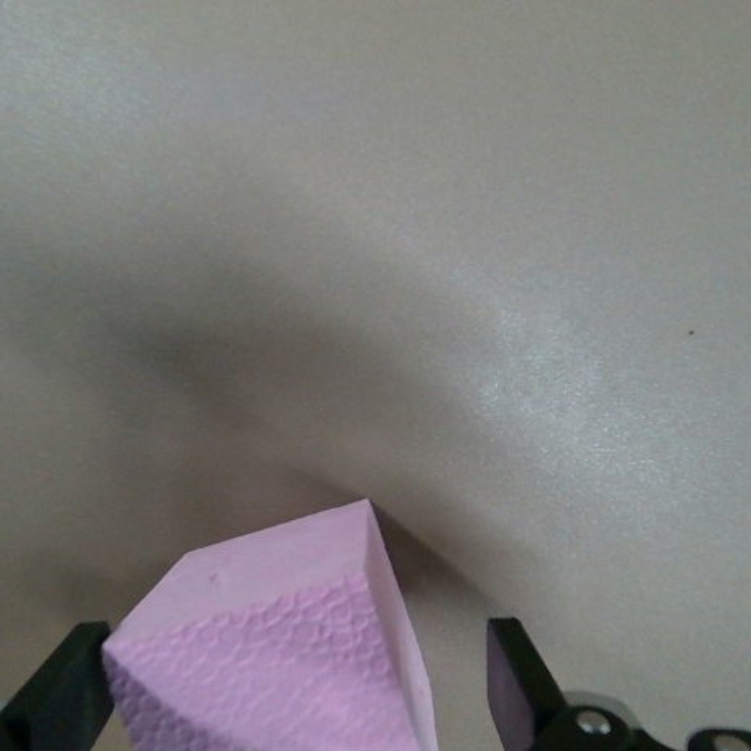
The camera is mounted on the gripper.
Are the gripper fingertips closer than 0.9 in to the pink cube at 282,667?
no

